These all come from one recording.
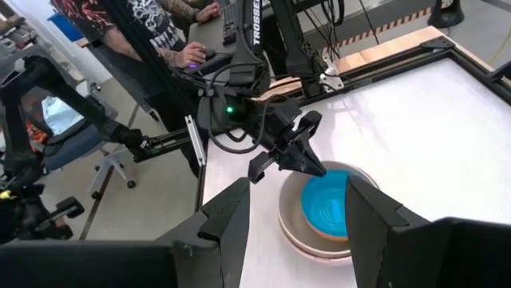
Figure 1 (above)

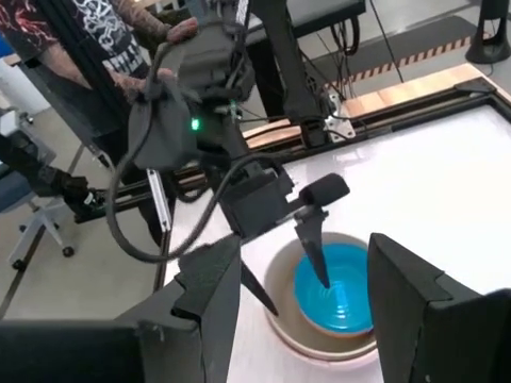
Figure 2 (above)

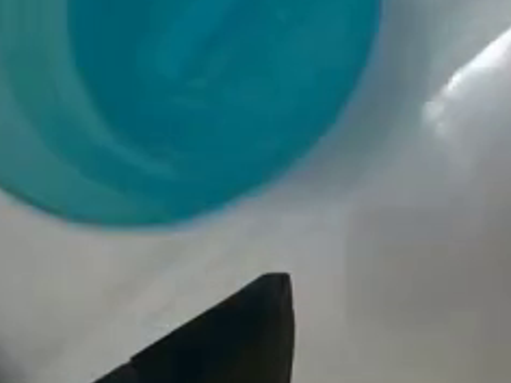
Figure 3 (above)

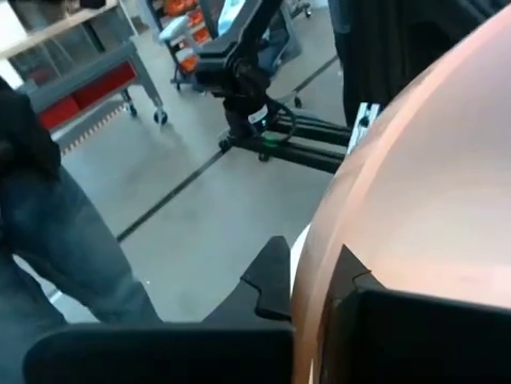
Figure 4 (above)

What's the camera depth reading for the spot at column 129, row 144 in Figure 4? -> 281 cm.
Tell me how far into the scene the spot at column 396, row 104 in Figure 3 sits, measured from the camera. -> 19 cm.
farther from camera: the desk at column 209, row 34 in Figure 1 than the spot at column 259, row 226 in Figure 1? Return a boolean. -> True
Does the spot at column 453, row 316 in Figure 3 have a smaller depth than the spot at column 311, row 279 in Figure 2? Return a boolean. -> True
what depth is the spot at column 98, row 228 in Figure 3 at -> 23 cm.
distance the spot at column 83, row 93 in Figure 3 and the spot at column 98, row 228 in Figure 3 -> 4 cm.
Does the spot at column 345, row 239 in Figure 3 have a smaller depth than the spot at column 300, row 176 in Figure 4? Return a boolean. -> True
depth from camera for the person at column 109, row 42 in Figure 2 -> 124 cm.
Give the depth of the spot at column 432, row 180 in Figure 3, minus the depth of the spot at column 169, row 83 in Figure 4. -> -310 cm.
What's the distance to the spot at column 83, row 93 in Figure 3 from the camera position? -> 22 cm.
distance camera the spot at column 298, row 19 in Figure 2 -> 108 cm.
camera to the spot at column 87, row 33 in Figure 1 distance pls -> 106 cm.
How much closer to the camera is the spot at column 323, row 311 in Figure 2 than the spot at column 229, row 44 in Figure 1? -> 68 cm.
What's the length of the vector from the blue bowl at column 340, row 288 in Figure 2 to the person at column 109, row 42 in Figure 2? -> 122 cm.
